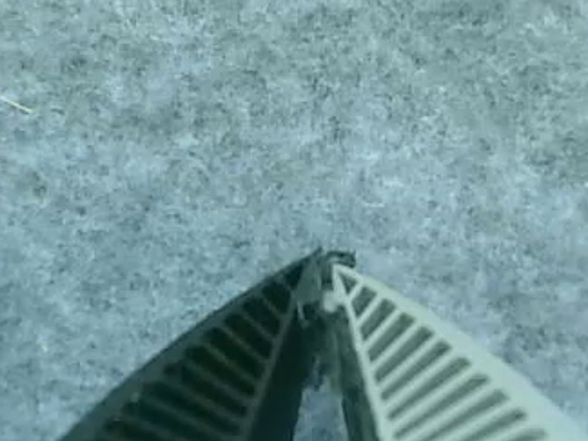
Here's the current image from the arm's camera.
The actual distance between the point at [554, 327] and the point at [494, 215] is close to 0.020 m.
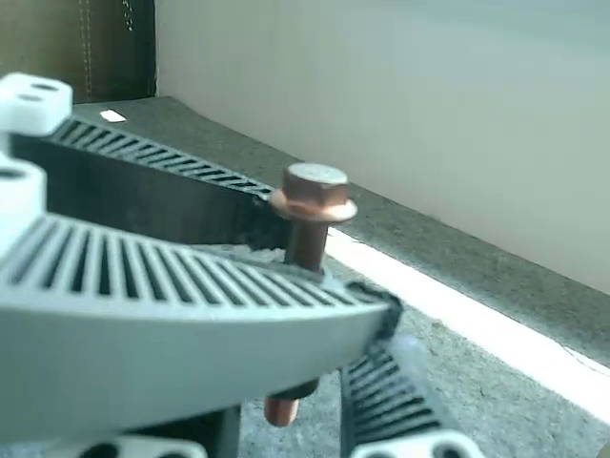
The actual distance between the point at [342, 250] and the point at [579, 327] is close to 0.212 m.
